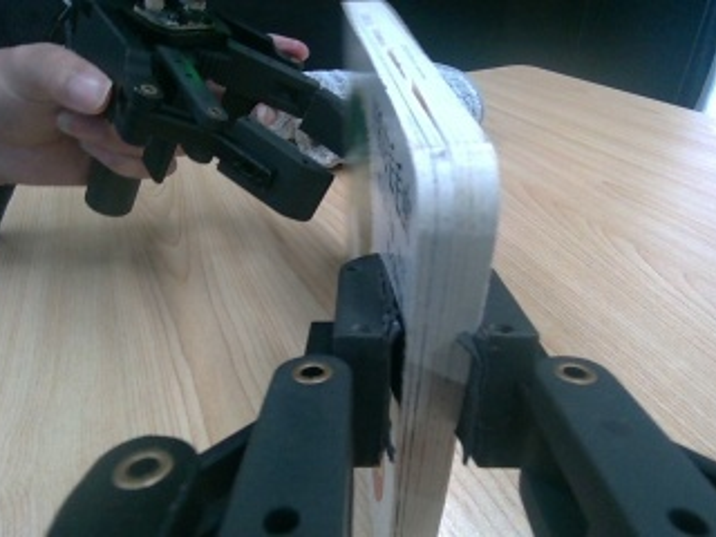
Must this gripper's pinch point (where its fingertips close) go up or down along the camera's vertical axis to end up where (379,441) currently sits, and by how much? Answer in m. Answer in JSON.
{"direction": "down", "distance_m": 0.022}

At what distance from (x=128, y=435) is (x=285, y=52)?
0.197 m

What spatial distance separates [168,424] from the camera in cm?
18.5

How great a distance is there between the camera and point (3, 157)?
0.237 metres

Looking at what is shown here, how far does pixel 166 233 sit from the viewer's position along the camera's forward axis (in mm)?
304

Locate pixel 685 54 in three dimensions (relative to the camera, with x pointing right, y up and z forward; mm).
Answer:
(699, 456, 1006)

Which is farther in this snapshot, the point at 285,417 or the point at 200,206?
the point at 200,206

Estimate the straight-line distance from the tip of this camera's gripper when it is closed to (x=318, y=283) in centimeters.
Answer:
14.7

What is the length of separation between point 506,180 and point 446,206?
308 mm

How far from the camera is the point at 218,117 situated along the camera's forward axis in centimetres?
17.0

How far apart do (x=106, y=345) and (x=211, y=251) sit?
8.3cm

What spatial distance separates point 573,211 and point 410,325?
275 millimetres

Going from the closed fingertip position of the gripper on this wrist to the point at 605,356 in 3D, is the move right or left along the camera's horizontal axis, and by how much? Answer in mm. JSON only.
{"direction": "right", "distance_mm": 93}

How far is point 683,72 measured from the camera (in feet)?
3.358

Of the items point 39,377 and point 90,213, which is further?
point 90,213

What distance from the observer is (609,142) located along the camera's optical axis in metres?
0.408

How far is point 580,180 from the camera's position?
34.6 cm

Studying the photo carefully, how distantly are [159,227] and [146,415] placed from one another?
0.155 metres

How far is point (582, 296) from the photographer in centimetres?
23.8

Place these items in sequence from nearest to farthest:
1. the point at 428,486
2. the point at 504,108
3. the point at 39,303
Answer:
the point at 428,486
the point at 39,303
the point at 504,108

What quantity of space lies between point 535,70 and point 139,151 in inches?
22.26

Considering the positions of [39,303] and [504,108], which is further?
[504,108]

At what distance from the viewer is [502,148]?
40.0 centimetres

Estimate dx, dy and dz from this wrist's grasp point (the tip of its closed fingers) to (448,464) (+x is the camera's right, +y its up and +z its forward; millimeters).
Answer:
(4, -28, -27)

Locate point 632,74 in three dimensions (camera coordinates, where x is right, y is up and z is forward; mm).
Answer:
(625, 442, 1082)

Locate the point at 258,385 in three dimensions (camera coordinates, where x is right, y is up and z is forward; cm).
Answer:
(-4.0, -4.8, 19.8)

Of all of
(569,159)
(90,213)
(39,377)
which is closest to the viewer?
(39,377)
